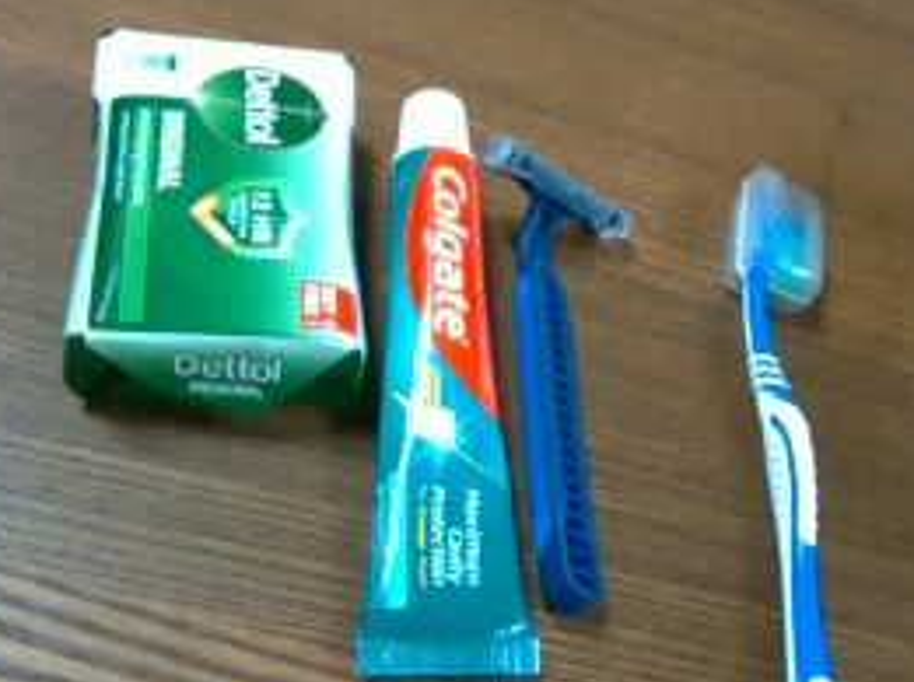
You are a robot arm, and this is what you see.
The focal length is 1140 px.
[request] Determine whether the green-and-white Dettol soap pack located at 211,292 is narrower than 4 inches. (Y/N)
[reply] Y.
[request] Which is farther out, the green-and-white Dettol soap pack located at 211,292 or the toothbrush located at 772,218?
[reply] My answer is the toothbrush.
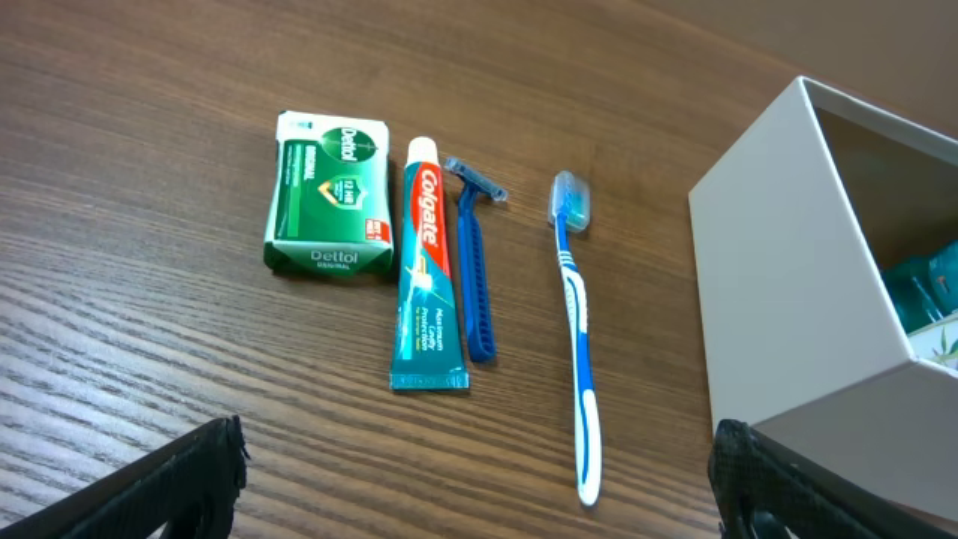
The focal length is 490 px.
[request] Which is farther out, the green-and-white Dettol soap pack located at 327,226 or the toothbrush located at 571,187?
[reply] My answer is the toothbrush.
